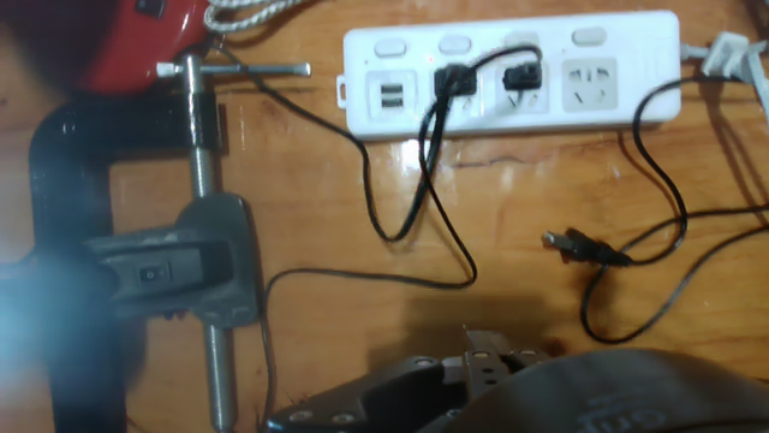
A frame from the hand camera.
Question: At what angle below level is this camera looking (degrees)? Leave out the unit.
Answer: 85

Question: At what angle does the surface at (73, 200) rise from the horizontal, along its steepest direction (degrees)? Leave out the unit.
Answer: 15

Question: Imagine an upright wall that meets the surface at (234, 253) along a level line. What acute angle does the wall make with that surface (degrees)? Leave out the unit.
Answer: 59

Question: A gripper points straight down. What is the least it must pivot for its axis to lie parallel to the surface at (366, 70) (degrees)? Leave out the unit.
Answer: 84

